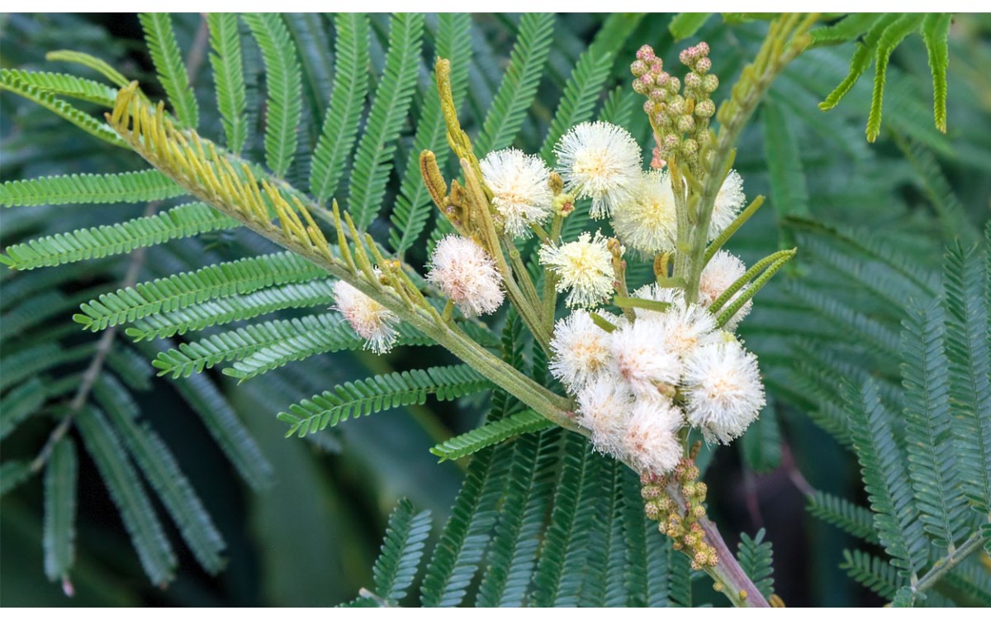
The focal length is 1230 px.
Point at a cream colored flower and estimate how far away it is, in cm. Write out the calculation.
Position in the image: (723, 390)
Endpoints: (723, 442), (725, 336)
Apparent span = √((725 - 723)² + (442 - 336)²) = 106 px
True span ≈ 1.3 cm
Depth = focal length · true span / apparent span = 1230 · 1.3 / 106 = 15.1 cm
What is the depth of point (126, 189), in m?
0.181
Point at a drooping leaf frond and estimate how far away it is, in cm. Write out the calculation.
Position in the image: (930, 425)
Endpoints: (917, 307), (943, 546)
Apparent span = √((943 - 917)² + (546 - 307)²) = 240 px
True span ≈ 3.4 cm
Depth = focal length · true span / apparent span = 1230 · 3.4 / 240 = 17.4 cm
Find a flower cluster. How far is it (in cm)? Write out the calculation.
Position in the image: (657, 380)
Endpoints: (552, 362), (762, 396)
Apparent span = √((762 - 552)² + (396 - 362)²) = 213 px
True span ≈ 2.7 cm
Depth = focal length · true span / apparent span = 1230 · 2.7 / 213 = 15.6 cm
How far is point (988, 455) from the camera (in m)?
0.170
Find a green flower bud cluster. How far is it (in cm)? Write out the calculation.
Position in the image: (677, 103)
Endpoints: (652, 48), (693, 170)
Apparent span = √((693 - 652)² + (170 - 48)²) = 129 px
True span ≈ 1.6 cm
Depth = focal length · true span / apparent span = 1230 · 1.6 / 129 = 15.3 cm
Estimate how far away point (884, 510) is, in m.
0.174
